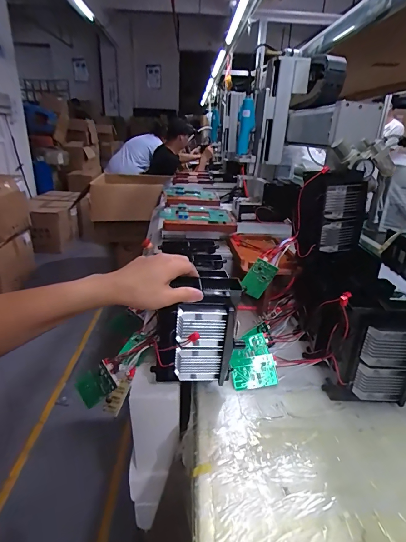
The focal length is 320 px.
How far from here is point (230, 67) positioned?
2.49 m

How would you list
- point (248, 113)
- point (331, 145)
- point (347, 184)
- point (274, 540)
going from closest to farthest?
point (274, 540) < point (347, 184) < point (331, 145) < point (248, 113)

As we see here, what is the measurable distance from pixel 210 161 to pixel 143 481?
259.6 centimetres

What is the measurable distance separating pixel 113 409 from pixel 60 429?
1.00m

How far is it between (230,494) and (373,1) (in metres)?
1.04

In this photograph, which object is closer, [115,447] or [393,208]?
[115,447]

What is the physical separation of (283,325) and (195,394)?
27.6 cm

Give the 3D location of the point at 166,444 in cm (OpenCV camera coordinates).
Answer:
(-7.0, 33.8, 62.4)

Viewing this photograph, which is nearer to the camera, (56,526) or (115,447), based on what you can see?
(56,526)

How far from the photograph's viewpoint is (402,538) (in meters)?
0.38

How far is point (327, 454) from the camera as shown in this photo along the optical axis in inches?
18.93

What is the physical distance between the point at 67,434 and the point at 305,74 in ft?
5.24

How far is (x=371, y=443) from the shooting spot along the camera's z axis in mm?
501

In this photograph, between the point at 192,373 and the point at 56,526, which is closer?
the point at 192,373

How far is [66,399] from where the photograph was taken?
149.8cm

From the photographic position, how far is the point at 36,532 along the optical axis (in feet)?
3.45

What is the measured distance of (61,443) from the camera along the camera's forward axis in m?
1.34

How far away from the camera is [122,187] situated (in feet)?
7.20

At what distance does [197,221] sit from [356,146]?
424 mm

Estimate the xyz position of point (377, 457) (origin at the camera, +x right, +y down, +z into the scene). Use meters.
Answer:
(0.261, 0.278, 0.479)

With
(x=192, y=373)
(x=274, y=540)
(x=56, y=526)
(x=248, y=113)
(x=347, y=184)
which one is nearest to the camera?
(x=274, y=540)

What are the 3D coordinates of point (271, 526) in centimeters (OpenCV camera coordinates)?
(8.4, 31.0, 38.9)

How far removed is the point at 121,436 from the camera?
137.6 centimetres
